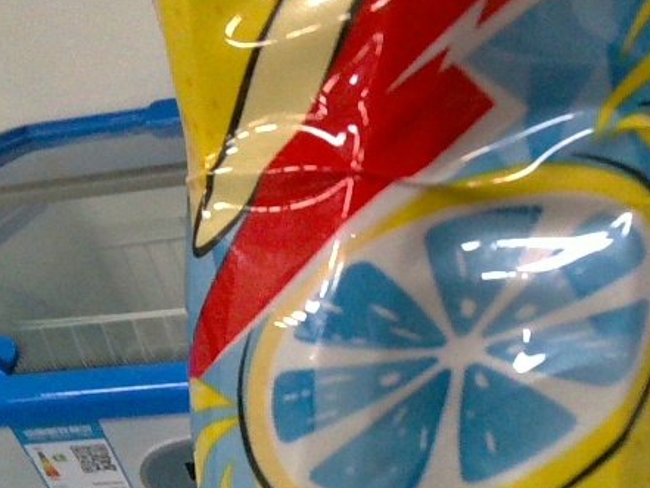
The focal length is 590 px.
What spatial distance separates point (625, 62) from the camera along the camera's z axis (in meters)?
0.061

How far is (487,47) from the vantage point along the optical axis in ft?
0.197

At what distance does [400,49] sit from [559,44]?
1.6 centimetres

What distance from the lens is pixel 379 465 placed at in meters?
0.057

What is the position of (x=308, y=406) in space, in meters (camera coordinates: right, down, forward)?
(-0.002, 0.017, 0.060)

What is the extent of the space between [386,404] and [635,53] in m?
0.045

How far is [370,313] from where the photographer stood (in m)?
0.060

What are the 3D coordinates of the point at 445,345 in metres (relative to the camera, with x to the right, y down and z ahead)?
(0.012, 0.010, 0.059)

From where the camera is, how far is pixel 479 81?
2.40 inches

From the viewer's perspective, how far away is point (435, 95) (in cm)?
6.1

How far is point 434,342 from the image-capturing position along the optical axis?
59 millimetres

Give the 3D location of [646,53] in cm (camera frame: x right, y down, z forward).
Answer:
(3.4, -2.0, 6.1)

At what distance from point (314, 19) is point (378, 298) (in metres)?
0.029

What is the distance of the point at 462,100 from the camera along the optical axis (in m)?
0.061

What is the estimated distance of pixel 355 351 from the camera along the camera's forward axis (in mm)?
59

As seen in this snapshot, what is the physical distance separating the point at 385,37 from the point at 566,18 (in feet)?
0.060

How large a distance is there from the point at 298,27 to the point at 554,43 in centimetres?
2.6
